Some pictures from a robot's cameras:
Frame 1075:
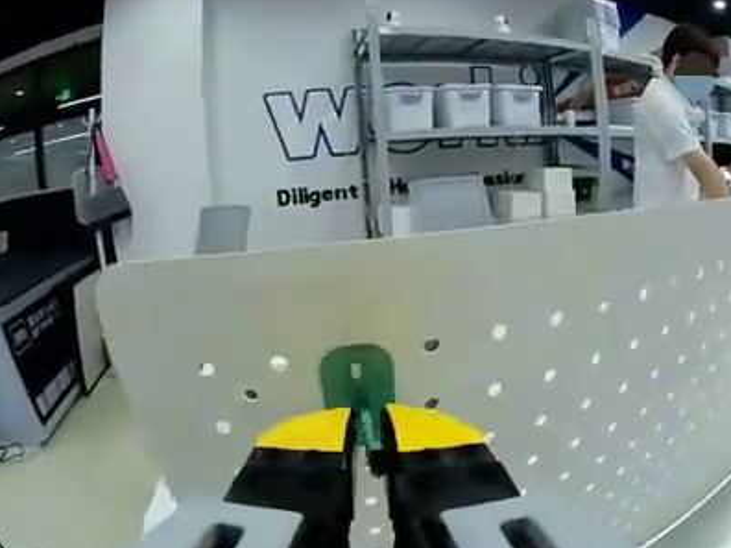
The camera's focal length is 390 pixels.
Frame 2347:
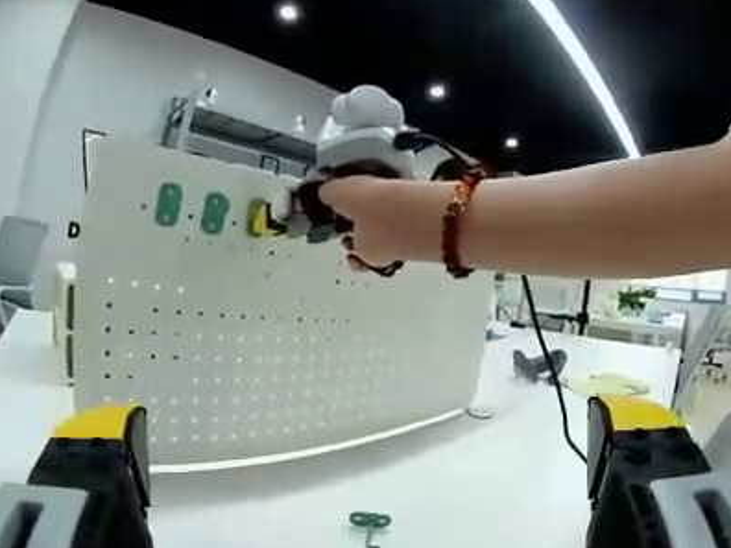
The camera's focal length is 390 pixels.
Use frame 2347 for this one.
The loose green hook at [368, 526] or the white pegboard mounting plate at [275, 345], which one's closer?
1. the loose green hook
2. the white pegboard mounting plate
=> 1
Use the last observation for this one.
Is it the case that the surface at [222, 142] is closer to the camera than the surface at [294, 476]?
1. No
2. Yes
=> 1
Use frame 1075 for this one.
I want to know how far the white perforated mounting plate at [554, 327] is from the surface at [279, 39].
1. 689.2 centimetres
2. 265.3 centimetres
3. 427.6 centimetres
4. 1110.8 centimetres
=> 2
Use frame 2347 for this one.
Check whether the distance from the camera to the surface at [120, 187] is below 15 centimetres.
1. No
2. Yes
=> 1
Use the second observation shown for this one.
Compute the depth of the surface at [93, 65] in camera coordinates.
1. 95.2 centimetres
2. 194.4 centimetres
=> 2
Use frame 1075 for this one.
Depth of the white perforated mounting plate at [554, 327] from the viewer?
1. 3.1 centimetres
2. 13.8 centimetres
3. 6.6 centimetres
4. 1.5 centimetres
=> 2
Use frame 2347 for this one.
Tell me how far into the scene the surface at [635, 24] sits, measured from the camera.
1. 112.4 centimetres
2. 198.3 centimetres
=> 2
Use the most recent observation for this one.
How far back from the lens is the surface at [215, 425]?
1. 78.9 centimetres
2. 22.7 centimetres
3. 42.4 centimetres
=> 3
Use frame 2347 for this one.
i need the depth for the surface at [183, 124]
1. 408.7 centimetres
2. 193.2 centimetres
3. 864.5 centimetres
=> 2
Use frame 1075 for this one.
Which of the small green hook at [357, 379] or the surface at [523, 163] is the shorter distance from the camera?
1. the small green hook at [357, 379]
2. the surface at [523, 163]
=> 1
